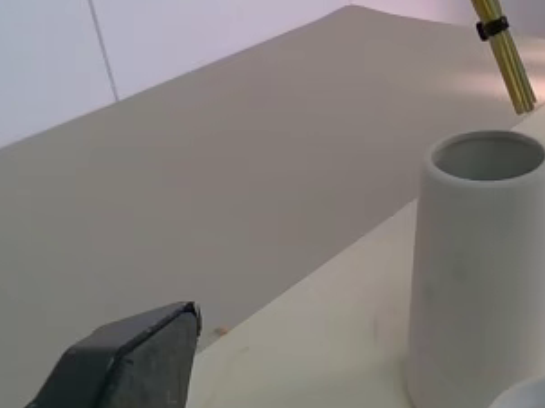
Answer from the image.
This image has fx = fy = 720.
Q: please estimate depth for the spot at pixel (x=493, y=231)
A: It's 27.4 centimeters away.
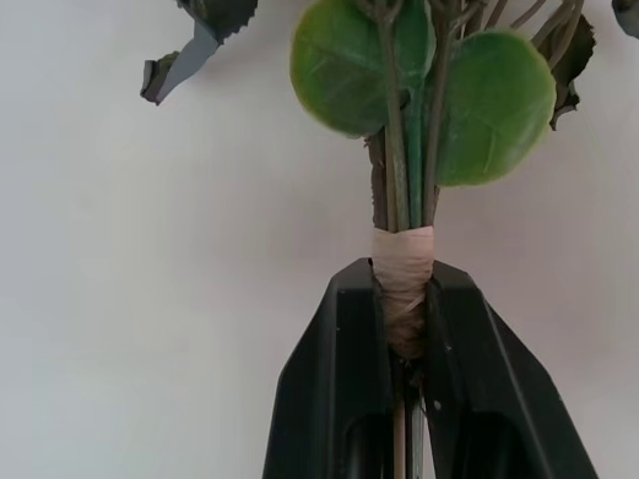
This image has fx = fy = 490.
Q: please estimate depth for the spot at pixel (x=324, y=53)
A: It's 8.4 centimeters away.
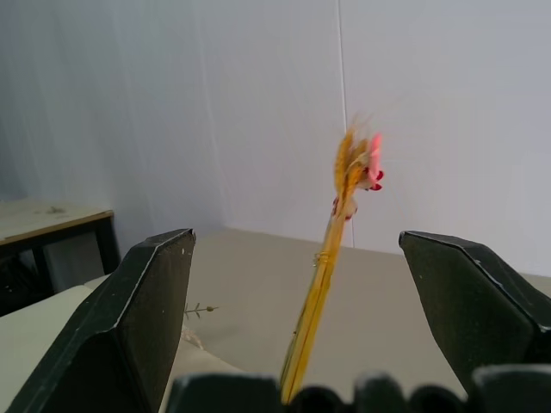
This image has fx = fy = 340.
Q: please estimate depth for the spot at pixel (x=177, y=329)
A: It's 8.7 centimeters away.
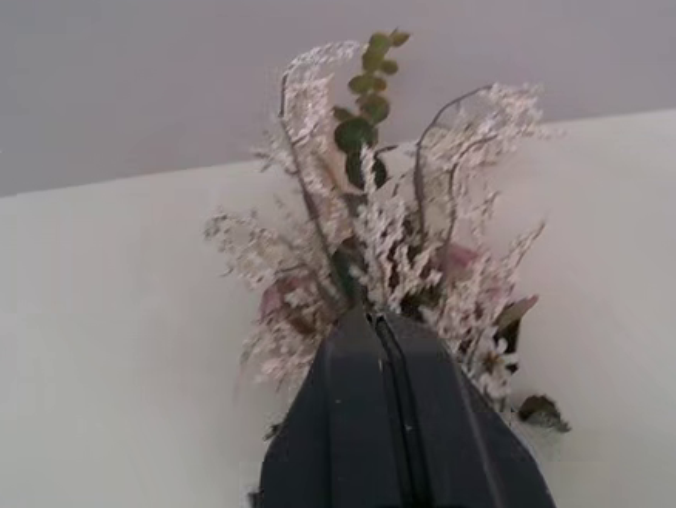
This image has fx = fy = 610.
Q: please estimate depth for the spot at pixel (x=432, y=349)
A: It's 7.6 centimeters away.
